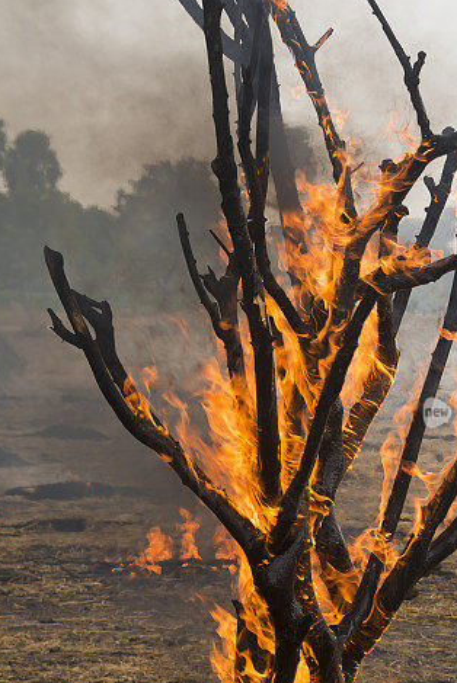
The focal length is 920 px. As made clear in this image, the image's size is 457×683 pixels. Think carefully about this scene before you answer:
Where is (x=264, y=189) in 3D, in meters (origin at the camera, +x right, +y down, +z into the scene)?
(0.10, -0.41, 2.55)

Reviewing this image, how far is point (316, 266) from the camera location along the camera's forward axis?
117 inches

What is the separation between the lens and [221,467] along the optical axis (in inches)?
117

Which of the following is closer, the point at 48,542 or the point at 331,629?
the point at 331,629

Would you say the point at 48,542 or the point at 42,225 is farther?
the point at 42,225

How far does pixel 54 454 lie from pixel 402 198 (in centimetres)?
1743

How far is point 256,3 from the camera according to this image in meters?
2.63

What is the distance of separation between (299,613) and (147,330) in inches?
917

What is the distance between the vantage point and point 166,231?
972 inches

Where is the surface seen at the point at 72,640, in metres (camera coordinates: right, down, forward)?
(-1.18, 2.24, 6.80)

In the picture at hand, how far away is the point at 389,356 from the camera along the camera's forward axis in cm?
309

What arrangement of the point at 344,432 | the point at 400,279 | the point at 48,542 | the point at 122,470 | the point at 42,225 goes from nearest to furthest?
the point at 400,279 < the point at 344,432 < the point at 48,542 < the point at 122,470 < the point at 42,225

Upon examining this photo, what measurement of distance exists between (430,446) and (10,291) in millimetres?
20060

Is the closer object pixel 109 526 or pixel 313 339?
pixel 313 339

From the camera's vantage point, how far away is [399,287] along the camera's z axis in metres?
2.65

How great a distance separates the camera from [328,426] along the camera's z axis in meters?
2.98

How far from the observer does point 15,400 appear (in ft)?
84.7

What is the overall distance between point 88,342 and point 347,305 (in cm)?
84

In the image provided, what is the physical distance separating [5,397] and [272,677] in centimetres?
2418

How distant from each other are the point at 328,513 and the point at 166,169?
19.9 meters

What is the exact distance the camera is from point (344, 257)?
9.07 ft

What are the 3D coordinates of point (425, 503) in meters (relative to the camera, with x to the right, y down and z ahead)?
(0.65, 0.54, 2.99)

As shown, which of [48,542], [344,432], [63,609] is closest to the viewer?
[344,432]
